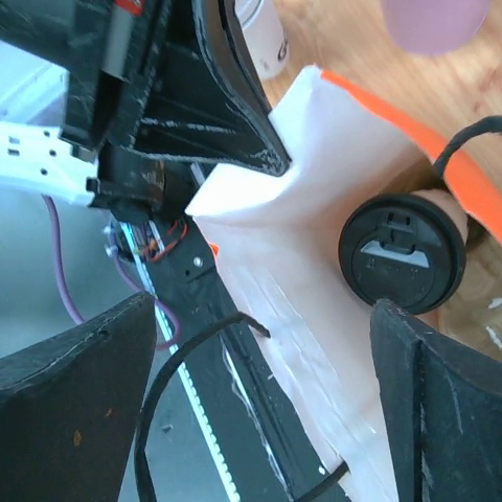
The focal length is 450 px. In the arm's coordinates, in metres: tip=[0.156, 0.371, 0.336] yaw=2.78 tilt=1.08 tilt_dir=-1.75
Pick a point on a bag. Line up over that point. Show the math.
Bag: at (270, 220)
Where the gripper would land: (355, 315)
Offset right in the picture ≈ -0.038 m
Offset up in the picture ≈ 0.056 m
Picture right, in the arm's axes = (cos(yaw), sin(yaw)) = (cos(2.78), sin(2.78)) = (-0.935, 0.354)
Picture up, in the arm's axes = (-sin(yaw), cos(yaw)) = (-0.354, -0.935)
Move = offset right · picture right + offset up · picture up = -0.038 · (-0.935, 0.354) + 0.056 · (-0.354, -0.935) = (0.016, -0.066) m
New position = tip + move = (0.156, 0.371) + (0.016, -0.066) = (0.172, 0.305) m
Length of the move = √(0.016² + (-0.066)²) = 0.068 m
Lined up before moving (within 0.02 m)? 0.068 ≥ 0.02, so no
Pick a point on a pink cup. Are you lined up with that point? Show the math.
Pink cup: at (430, 25)
Where the gripper would land: (355, 315)
Offset right in the picture ≈ 0.064 m
Offset up in the picture ≈ 0.272 m
Picture right, in the arm's axes = (cos(yaw), sin(yaw)) = (cos(2.78), sin(2.78)) = (-0.935, 0.354)
Picture up, in the arm's axes = (-sin(yaw), cos(yaw)) = (-0.354, -0.935)
Move = offset right · picture right + offset up · picture up = 0.064 · (-0.935, 0.354) + 0.272 · (-0.354, -0.935) = (-0.156, -0.232) m
New position = tip + move = (0.156, 0.371) + (-0.156, -0.232) = (0.000, 0.139) m
Length of the move = √((-0.156)² + (-0.232)²) = 0.280 m
Lined up (within 0.02 m)? 0.280 ≥ 0.02, so no
